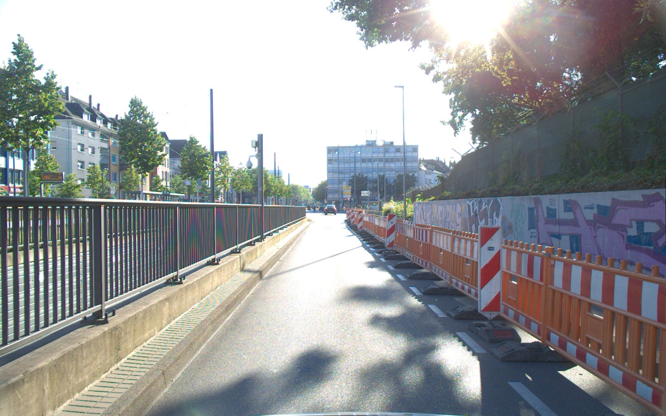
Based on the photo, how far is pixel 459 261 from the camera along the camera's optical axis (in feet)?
32.4

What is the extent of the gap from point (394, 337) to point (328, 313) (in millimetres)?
1620

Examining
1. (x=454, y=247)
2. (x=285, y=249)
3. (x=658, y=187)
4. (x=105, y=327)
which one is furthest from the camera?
(x=285, y=249)

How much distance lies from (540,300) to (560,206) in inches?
252

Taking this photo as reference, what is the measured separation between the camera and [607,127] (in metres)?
13.3

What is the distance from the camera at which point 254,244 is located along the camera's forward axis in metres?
14.4

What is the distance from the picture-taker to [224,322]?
7.20 meters

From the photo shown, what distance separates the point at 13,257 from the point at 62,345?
0.74m

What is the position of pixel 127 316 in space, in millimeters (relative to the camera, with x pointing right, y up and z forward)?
(-1853, -939, 4926)

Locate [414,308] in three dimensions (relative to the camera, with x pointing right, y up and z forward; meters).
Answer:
(1.15, -1.50, 8.50)

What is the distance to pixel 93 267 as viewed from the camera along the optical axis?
180 inches

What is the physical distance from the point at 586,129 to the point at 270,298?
32.2ft

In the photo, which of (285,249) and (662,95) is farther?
(285,249)

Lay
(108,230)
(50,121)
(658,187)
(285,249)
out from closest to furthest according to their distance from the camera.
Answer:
1. (108,230)
2. (658,187)
3. (50,121)
4. (285,249)

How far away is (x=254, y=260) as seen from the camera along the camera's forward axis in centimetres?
1346

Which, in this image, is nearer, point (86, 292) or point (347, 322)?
point (86, 292)

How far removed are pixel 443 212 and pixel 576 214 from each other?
12.5 m

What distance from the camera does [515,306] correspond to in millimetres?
6911

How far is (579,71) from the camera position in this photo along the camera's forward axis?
18.9 meters

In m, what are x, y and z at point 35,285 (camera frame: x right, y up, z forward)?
(-1.98, -0.50, 3.67)

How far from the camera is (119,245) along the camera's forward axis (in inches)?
204

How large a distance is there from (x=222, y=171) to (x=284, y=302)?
38.1 metres
